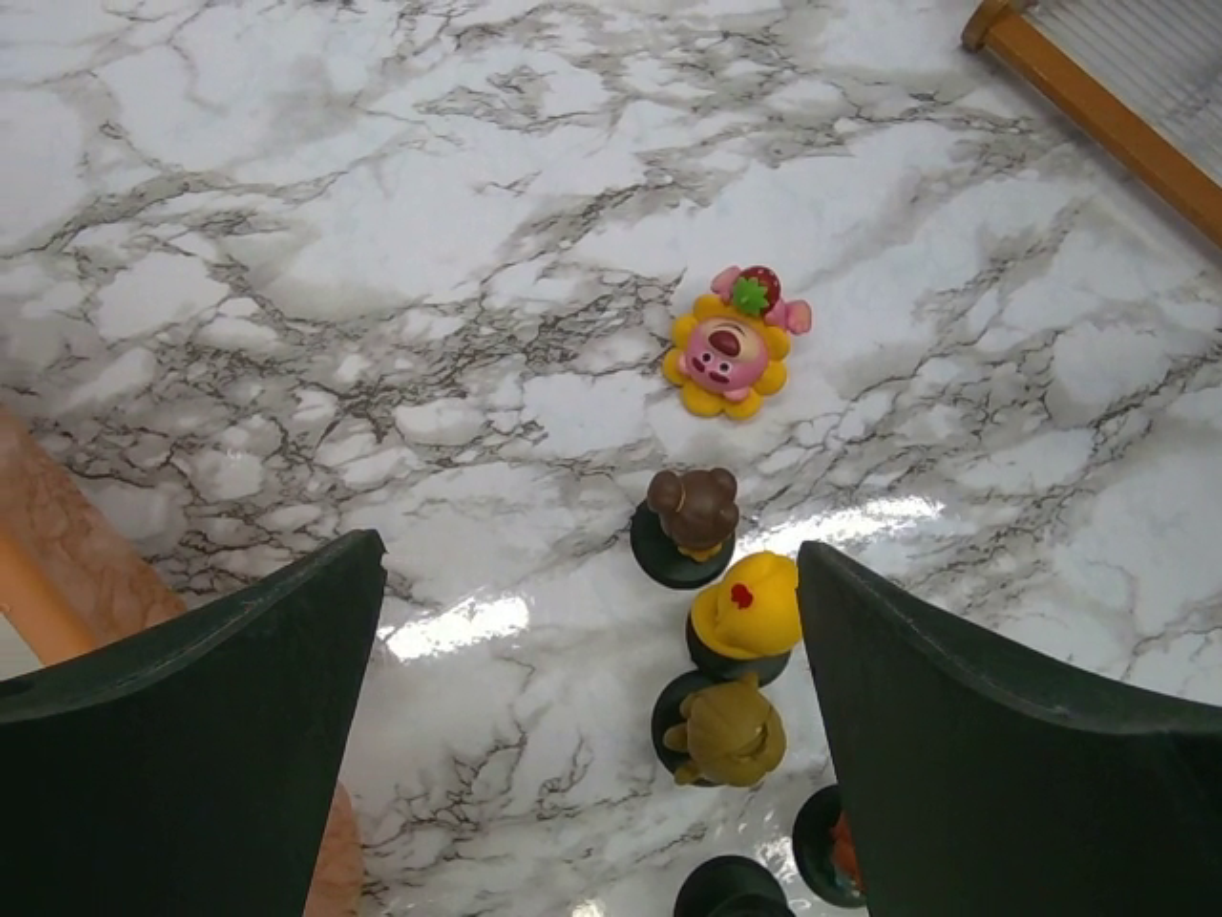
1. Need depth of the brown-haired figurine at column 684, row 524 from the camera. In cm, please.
28.6 cm.
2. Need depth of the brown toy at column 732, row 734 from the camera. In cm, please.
26.2 cm.
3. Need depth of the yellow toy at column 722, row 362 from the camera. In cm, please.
33.1 cm.
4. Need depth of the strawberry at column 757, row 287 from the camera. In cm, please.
31.9 cm.
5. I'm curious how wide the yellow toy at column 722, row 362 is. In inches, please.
2.2 in.
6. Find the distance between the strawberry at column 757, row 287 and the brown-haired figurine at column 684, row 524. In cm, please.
10.9 cm.
